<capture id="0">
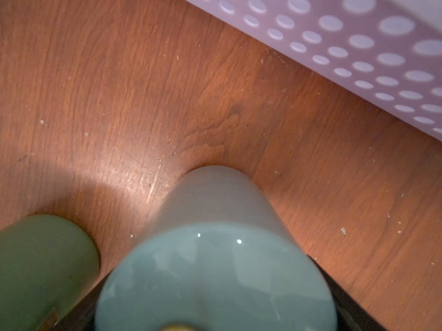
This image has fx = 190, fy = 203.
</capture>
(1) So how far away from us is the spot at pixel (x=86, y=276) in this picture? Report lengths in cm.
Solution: Approximately 13.4 cm
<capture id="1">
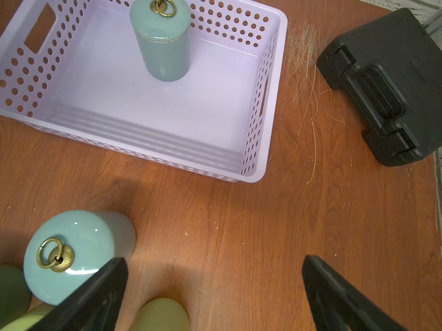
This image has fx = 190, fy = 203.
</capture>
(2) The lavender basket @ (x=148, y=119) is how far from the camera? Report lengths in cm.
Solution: Approximately 29.6 cm
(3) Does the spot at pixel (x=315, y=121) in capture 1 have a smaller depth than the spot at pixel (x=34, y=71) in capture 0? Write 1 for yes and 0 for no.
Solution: 0
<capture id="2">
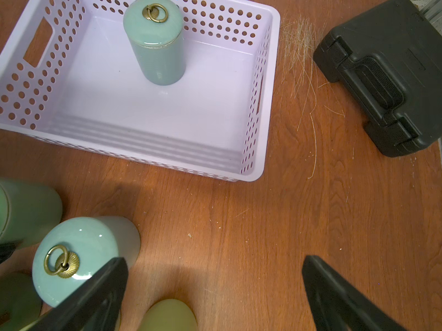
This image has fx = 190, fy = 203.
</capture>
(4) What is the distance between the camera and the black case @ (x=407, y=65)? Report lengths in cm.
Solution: Approximately 30.6 cm
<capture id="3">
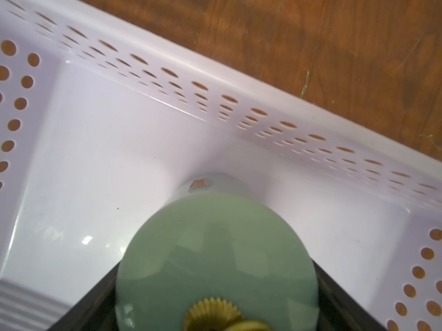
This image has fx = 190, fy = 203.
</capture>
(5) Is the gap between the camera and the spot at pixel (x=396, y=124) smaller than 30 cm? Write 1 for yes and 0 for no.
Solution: 1
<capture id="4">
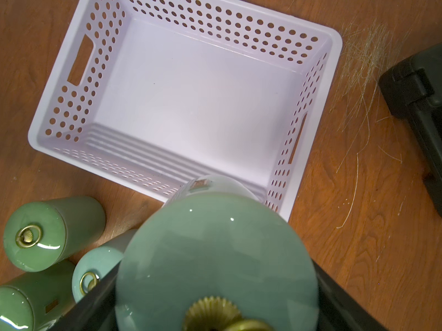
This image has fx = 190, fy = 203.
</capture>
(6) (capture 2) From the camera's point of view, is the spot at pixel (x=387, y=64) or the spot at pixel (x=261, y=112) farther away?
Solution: The spot at pixel (x=387, y=64)
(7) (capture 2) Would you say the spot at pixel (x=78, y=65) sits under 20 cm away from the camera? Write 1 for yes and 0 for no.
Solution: 0
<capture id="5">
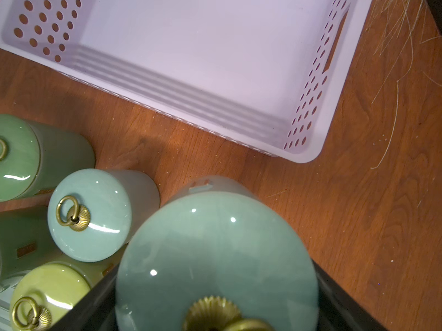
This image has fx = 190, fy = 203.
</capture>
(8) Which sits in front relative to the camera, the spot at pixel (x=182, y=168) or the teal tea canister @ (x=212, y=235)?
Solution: The teal tea canister @ (x=212, y=235)
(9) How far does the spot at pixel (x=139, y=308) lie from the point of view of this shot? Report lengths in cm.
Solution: Approximately 6.4 cm
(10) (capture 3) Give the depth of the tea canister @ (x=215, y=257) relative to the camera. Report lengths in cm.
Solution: Approximately 6.4 cm
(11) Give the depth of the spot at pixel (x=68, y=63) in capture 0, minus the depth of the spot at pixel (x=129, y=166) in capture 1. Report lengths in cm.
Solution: -15.9 cm
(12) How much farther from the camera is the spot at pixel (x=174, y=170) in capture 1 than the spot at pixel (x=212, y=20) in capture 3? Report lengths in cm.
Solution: 14.7 cm
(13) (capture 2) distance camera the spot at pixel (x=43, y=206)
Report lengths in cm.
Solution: Approximately 22.3 cm
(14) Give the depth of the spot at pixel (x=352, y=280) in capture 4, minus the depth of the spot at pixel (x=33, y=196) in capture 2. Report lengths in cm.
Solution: 7.5 cm
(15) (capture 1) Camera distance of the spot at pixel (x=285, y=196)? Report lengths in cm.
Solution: Approximately 30.9 cm
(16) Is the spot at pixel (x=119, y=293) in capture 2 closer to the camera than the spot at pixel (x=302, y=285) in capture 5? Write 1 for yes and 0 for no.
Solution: 0
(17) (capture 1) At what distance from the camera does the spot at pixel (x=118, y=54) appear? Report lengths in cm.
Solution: Approximately 31.0 cm
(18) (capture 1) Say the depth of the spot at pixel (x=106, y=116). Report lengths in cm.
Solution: Approximately 28.6 cm
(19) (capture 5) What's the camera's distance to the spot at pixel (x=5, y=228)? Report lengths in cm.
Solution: Approximately 18.3 cm
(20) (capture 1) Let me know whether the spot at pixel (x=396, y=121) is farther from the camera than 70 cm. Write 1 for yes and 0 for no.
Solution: 0
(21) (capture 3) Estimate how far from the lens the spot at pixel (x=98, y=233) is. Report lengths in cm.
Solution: Approximately 15.3 cm
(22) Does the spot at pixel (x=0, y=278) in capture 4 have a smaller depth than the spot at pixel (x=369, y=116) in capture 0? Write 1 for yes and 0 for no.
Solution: 0
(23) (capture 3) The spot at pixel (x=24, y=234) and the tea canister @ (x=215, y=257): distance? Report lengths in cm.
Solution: Approximately 18.5 cm
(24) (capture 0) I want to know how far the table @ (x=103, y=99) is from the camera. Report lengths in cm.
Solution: Approximately 12.6 cm
